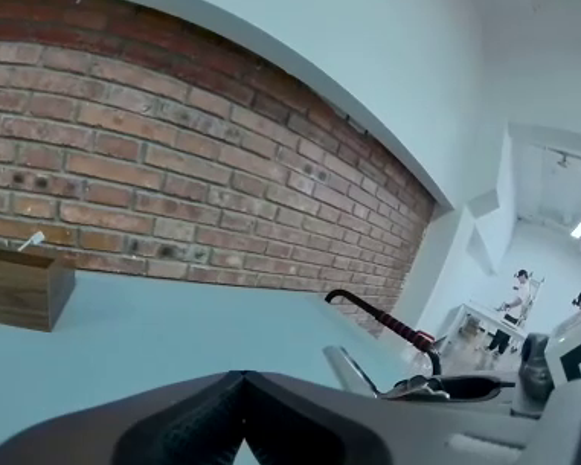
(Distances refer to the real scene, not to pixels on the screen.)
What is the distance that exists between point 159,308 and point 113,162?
36.2cm

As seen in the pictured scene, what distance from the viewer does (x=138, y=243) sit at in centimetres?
50.3

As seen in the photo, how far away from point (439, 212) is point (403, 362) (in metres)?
1.164

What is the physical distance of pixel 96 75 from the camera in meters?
0.354

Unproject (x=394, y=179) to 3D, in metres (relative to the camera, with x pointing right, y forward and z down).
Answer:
(0.497, 1.092, -0.257)

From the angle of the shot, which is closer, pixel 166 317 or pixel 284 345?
pixel 166 317

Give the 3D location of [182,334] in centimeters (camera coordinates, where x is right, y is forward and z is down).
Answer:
(-20.6, 38.4, 19.9)

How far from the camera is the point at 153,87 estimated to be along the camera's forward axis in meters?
0.440

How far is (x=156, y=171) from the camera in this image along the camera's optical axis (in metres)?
0.495

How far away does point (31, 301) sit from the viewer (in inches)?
7.74

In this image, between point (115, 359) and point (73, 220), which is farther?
point (73, 220)

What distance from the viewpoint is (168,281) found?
565mm

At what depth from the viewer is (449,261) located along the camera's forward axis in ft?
4.543

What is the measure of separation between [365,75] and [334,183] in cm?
37.3

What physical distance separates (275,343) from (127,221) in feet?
1.530

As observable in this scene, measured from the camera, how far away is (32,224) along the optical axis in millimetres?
329

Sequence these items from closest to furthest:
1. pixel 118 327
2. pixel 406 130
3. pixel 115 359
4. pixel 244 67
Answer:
pixel 115 359 < pixel 118 327 < pixel 244 67 < pixel 406 130

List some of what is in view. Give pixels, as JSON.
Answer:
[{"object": "wooden box", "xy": [9, 285]}]
